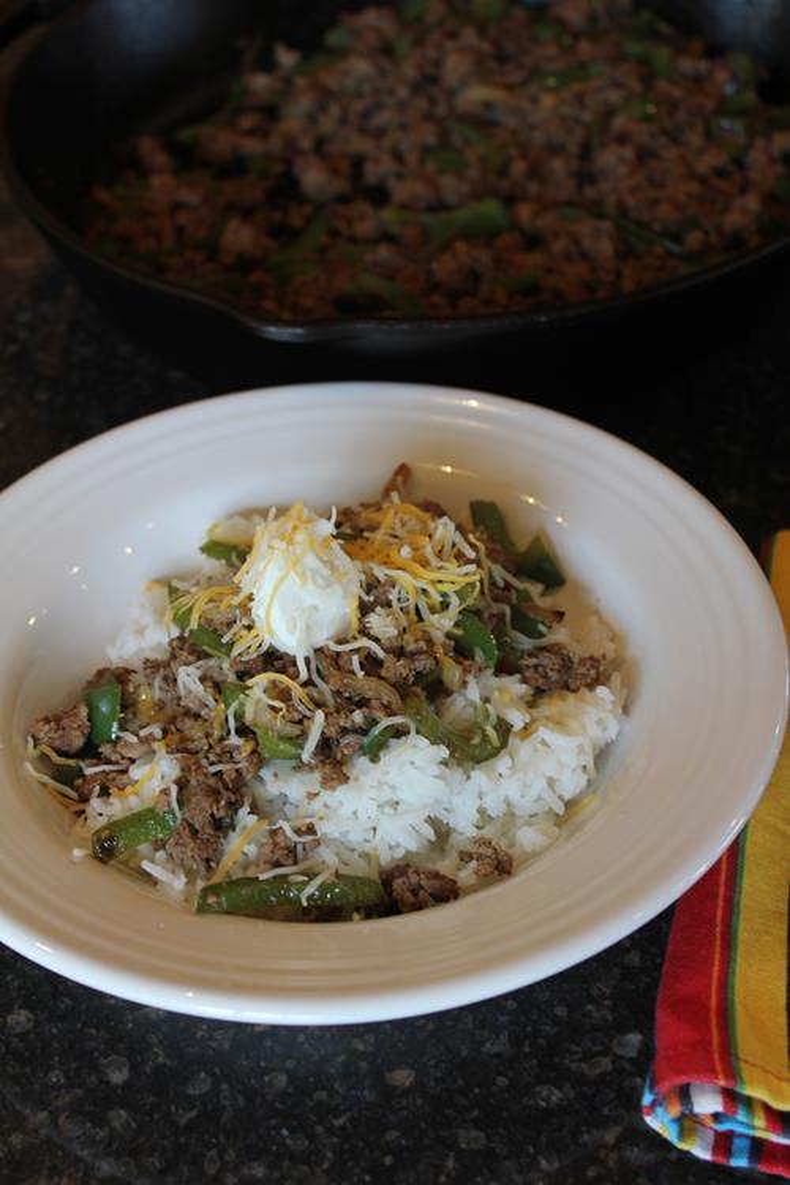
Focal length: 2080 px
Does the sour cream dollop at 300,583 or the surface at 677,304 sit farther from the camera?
surface at 677,304
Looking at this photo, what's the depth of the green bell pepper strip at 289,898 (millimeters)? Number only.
568
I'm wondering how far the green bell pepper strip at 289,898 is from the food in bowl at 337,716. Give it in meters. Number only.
0.053
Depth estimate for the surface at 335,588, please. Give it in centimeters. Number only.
59.2
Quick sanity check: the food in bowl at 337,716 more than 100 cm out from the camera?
nope
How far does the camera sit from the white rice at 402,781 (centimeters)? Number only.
58.5
